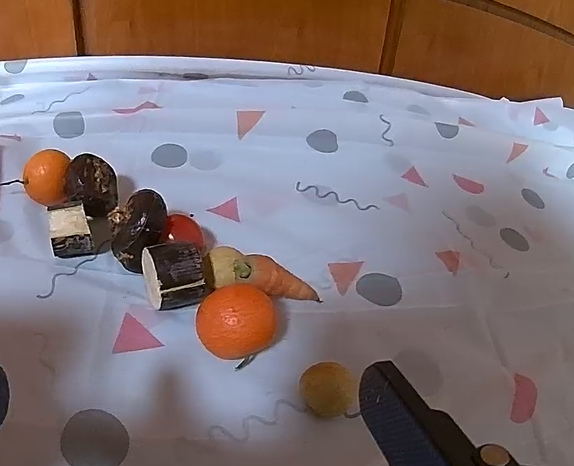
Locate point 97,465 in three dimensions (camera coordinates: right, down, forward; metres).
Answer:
(-0.073, 0.098, 0.146)

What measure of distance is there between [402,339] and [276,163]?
0.617ft

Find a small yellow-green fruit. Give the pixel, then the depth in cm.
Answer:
[326, 389], 18.6 cm

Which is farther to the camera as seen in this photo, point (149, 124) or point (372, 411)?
point (149, 124)

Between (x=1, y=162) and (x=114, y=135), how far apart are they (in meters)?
0.104

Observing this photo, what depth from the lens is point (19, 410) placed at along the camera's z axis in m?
0.153

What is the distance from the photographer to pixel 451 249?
31.2 centimetres

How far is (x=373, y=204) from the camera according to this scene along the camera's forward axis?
341 mm

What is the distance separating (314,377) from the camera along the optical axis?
0.190 m

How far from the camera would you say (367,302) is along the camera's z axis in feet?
0.839

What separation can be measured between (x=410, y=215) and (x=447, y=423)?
27.1 cm

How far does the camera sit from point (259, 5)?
455 millimetres

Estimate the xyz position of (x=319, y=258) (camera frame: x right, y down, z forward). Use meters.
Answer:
(0.021, 0.016, 0.282)

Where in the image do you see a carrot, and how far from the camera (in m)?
(280, 279), 0.226 m

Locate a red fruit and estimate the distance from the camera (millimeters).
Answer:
(184, 229), 247 millimeters

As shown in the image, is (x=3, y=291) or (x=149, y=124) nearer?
(x=3, y=291)

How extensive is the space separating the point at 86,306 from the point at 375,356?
160mm

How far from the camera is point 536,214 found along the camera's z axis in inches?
15.10

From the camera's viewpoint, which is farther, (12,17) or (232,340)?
(12,17)

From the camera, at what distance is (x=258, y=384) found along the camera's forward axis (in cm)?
19.8
